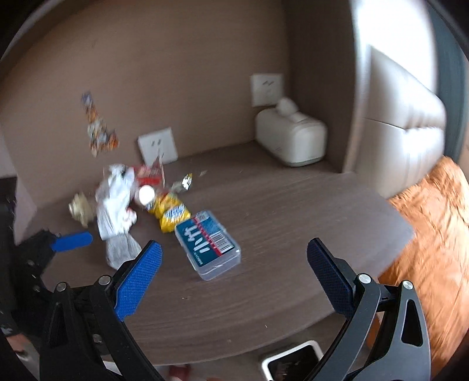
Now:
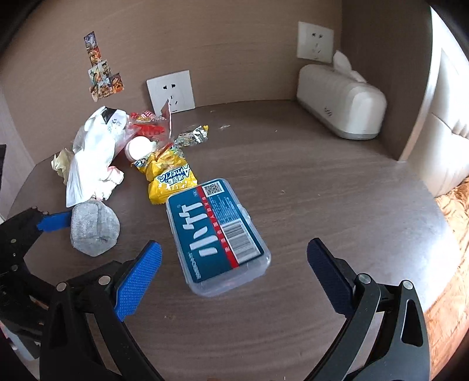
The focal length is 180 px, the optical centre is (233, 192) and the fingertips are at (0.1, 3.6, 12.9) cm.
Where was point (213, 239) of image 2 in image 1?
[206, 243]
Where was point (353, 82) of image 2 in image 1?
[293, 123]
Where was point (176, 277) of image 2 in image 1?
[187, 273]
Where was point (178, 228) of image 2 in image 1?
[185, 241]
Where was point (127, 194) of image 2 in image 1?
[141, 228]
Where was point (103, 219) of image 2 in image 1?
[132, 244]
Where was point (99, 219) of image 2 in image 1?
[129, 245]
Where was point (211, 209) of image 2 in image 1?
[203, 228]
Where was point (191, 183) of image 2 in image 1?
[187, 216]
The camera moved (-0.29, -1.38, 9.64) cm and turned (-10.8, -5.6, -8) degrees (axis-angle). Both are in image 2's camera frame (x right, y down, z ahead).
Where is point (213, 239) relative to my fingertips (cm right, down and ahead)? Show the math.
Same point in image 1: (206, 243)
Lens distortion: small
Without the rotation = (206, 243) rotated by (10.8, 5.6, 8) degrees = (220, 205)
Shift in y = 205 - 239 = -34 px
Pixels from centre = 205 - 192 = 13 px
Depth = (focal length * move down - pixels from centre * move ahead) / shift = (180 * (-1.38) - 13 * 9.64) / (-34) = (-248.4 - 125.32) / (-34) = -373.72 / (-34) = 11.0 cm
Right of the camera = (x - centre x) * depth / focal length = (213 - 233) * 11.0 / 180 = -1.2 cm
Down from the camera = (y - centre y) * depth / focal length = (239 - 192) * 11.0 / 180 = 2.9 cm
Offset = (right, down, depth) - fingertips = (-1.2, 2.9, 11.0) - (0.1, 3.6, 12.9) = (-1.3, -0.7, -1.9) cm
Would closing now pinch that exact spot? maybe
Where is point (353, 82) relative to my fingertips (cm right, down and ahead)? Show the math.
Same point in image 1: (293, 123)
Lens distortion: too large to triangulate
Depth ~ 17.8 cm
Right of the camera ~ 17.1 cm
Down from the camera ~ -15.8 cm
Offset = (right, down, depth) - fingertips = (17.1, -15.8, 17.8) - (0.1, 3.6, 12.9) = (17.0, -19.4, 4.9) cm
Would closing now pinch that exact spot? no
